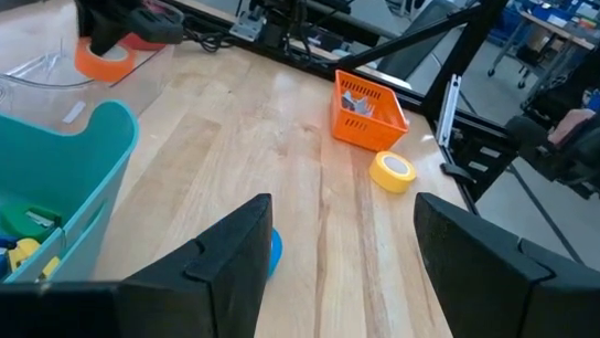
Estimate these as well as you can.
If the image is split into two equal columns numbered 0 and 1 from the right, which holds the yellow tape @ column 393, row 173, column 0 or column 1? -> column 0
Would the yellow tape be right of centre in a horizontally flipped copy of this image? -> no
